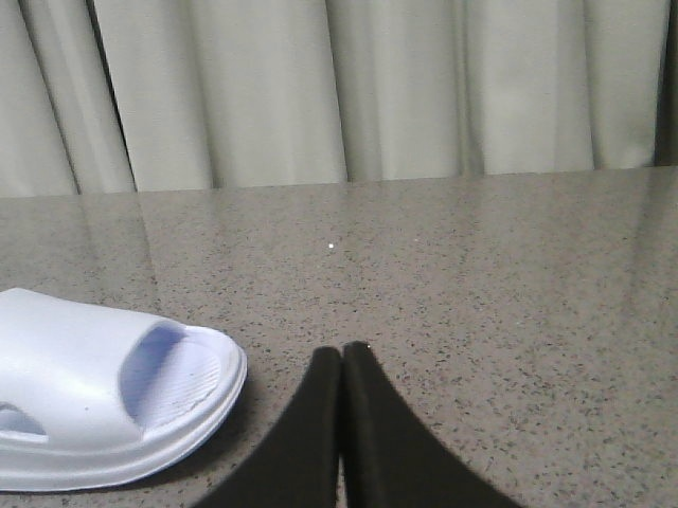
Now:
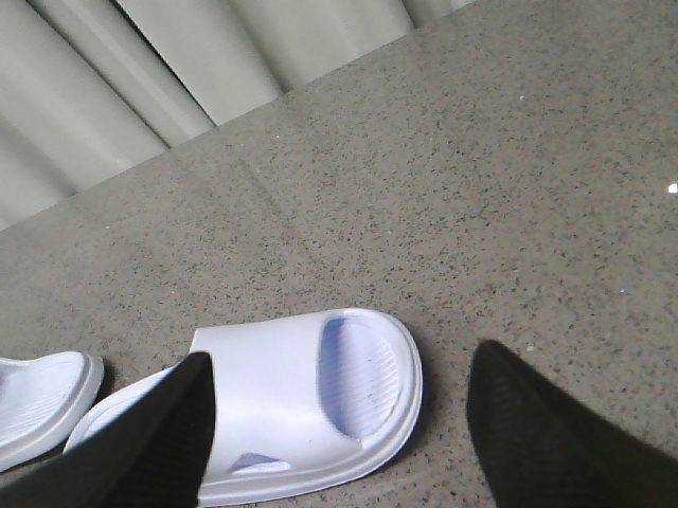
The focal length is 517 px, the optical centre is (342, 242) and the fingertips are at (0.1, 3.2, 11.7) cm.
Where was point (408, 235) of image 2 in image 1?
[279, 302]
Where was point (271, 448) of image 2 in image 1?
[37, 405]
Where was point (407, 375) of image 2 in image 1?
[226, 379]
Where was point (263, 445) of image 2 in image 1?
[28, 398]
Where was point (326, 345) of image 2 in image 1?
[150, 351]
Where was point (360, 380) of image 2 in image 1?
[172, 391]
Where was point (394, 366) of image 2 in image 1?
[215, 377]
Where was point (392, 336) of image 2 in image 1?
[226, 349]
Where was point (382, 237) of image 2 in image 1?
[254, 298]
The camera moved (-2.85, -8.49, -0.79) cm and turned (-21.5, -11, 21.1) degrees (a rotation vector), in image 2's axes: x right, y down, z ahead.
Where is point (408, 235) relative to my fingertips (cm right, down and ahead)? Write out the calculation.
In image 1: (279, 302)
Lens distortion: small
Without the rotation = (279, 302) rotated by (21.5, 11, -21.1) degrees = (367, 109)
Parallax in y = 109 - 235 = -126 px
Pixels from centre = 109 - 242 = -133 px
Depth = (focal length · move down - pixels from centre · move ahead) / parallax = (517 · (-8.49) - (-133) · (-0.79)) / (-126) = (-4389.33 - 105.07) / (-126) = -4494.4 / (-126) = 35.7 cm
Right of the camera = (x - centre x) · depth / focal length = (408 - 342) · 35.7 / 517 = 4.6 cm
Down from the camera = (y - centre y) · depth / focal length = (235 - 242) · 35.7 / 517 = -0.5 cm
Offset = (right, down, depth) - fingertips = (4.6, -0.5, 35.7) - (0.1, 3.2, 11.7) = (4.5, -3.7, 24.0) cm
Between the fingers? no
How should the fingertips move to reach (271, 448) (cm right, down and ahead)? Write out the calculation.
In image 1: (37, 405)
Lens distortion: small
Without the rotation = (37, 405) rotated by (21.5, 11, -21.1) degrees = (207, 272)
Parallax in y = 272 - 448 = -176 px
Pixels from centre = 272 - 242 = 30 px
Depth = (focal length · move down - pixels from centre · move ahead) / parallax = (517 · (-8.49) - 30 · (-0.79)) / (-176) = (-4389.33 - (-23.7)) / (-176) = -4365.63 / (-176) = 24.8 cm
Right of the camera = (x - centre x) · depth / focal length = (271 - 342) · 24.8 / 517 = -3.4 cm
Down from the camera = (y - centre y) · depth / focal length = (448 - 242) · 24.8 / 517 = 9.9 cm
Offset = (right, down, depth) - fingertips = (-3.4, 9.9, 24.8) - (0.1, 3.2, 11.7) = (-3.5, 6.7, 13.1) cm
Between the fingers? no
